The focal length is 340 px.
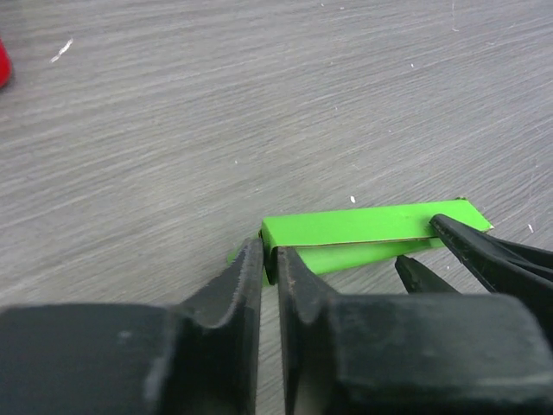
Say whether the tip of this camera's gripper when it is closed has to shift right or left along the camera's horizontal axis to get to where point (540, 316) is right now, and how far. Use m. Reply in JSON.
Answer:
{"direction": "right", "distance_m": 0.089}

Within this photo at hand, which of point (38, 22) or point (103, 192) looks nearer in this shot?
point (103, 192)

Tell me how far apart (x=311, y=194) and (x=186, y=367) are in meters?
0.220

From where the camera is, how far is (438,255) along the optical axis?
275 mm

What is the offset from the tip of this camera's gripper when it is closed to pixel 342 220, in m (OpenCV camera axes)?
(0.034, -0.013, 0.013)

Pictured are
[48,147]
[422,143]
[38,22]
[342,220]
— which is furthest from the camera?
[422,143]

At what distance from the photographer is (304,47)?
30.7 cm

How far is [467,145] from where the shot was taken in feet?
1.070

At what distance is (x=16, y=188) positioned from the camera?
20.2cm

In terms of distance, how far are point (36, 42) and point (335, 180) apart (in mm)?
237

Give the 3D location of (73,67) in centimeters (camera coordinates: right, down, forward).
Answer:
(-14.4, -10.1, 23.7)

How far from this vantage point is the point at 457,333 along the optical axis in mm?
32

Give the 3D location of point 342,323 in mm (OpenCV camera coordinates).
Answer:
(7, 13, 37)

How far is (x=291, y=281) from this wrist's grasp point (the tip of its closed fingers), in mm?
52

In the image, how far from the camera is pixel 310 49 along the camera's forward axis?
12.12 inches

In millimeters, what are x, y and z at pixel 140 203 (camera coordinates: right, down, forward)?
(-89, -4, 220)

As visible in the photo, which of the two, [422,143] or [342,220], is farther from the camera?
[422,143]

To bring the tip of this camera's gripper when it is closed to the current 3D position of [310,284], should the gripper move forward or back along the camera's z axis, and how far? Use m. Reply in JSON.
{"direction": "back", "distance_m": 0.054}

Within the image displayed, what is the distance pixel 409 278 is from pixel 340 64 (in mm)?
224

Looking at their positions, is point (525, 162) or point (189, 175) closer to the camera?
point (189, 175)

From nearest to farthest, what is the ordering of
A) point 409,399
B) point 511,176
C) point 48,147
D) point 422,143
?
point 409,399, point 48,147, point 422,143, point 511,176

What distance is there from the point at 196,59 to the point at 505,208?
305 mm

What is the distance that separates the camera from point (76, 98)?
0.757 ft

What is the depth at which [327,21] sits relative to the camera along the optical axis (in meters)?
0.326

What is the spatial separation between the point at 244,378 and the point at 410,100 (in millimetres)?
310

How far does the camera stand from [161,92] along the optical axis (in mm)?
251

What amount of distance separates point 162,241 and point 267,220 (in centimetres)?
9.3
